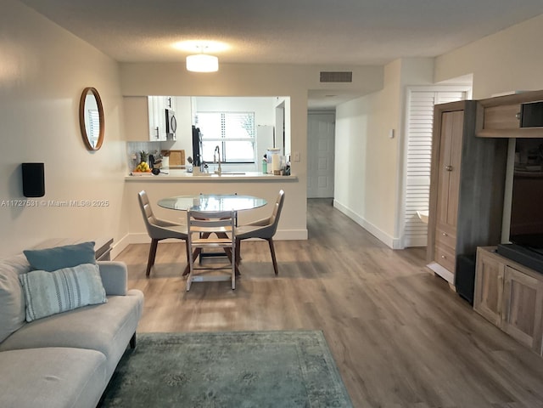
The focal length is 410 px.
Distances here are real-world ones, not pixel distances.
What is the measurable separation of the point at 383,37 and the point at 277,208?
1.97m

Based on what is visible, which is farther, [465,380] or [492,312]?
[492,312]

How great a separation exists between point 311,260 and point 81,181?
2.63 meters

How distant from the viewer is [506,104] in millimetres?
3197

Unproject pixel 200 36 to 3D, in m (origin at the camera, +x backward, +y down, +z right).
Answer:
(-3.97, -1.60, -0.68)

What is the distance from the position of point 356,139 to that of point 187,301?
4.51 metres

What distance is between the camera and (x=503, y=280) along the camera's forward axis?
9.95ft

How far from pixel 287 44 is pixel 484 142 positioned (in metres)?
2.15

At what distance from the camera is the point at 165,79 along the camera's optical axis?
5461mm

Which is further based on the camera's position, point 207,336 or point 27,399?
point 207,336

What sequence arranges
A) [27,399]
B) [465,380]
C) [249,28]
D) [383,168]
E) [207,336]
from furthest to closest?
[383,168] > [249,28] > [207,336] > [465,380] > [27,399]

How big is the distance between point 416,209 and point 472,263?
6.37ft

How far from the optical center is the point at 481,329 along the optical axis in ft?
10.2

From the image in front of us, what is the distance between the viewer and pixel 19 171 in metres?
2.93

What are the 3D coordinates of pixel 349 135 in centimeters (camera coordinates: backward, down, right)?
(-754, -124, 143)

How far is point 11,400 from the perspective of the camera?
5.24 ft

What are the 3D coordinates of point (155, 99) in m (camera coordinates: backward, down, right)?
(-6.01, -1.51, -1.68)

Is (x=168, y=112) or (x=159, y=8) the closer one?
(x=159, y=8)

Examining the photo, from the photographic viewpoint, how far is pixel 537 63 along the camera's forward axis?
3.28 metres

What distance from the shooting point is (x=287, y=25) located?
3561 mm

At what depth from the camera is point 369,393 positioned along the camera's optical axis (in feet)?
7.66

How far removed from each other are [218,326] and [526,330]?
85.2 inches

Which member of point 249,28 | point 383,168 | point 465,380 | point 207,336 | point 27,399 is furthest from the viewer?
point 383,168
